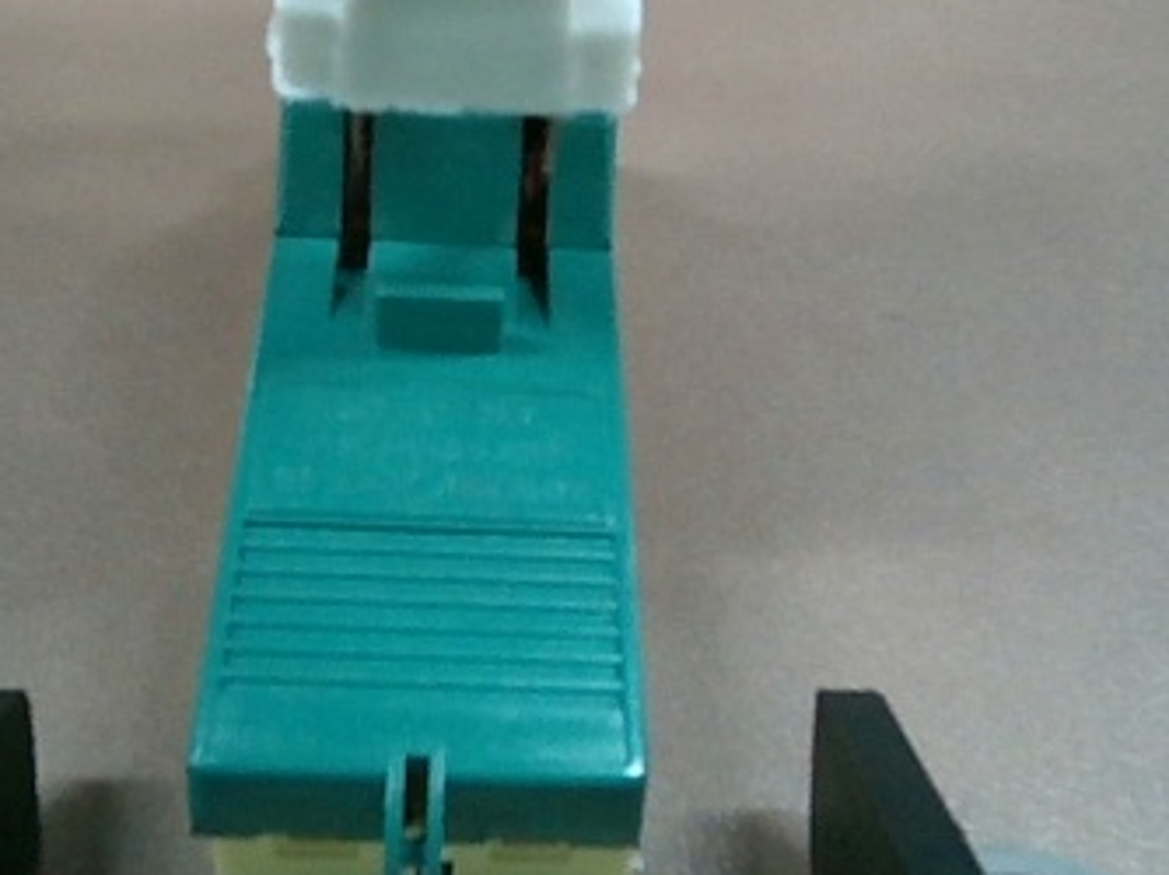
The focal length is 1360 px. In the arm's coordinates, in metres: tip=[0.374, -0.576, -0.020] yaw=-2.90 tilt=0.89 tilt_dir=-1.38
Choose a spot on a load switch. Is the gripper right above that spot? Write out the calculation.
Load switch: at (432, 593)
Where the gripper would land: (422, 769)
Offset right in the picture ≈ 0.001 m
Offset up in the picture ≈ 0.001 m
Picture right, in the arm's axes = (cos(yaw), sin(yaw)) = (cos(-2.90), sin(-2.90)) = (-0.971, -0.239)
Picture up, in the arm's axes = (-sin(yaw), cos(yaw)) = (0.239, -0.971)
Move = offset right · picture right + offset up · picture up = 0.001 · (-0.971, -0.239) + 0.001 · (0.239, -0.971) = (-0.001, -0.001) m
New position = tip + move = (0.374, -0.576) + (-0.001, -0.001) = (0.373, -0.577) m
Length of the move = √((-0.001)² + (-0.001)²) = 0.001 m
Lined up (within 0.02 m)? 0.001 < 0.02, so yes
